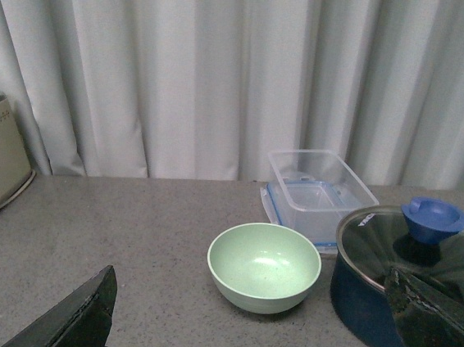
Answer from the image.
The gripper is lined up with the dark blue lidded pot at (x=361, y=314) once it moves 15 centimeters to the right and 21 centimeters down.
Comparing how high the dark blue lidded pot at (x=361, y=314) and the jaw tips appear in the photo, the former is lower.
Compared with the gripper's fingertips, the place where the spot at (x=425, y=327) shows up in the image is lower.
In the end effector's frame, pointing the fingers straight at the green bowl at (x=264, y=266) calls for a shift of 6 centimeters to the right and 24 centimeters down.
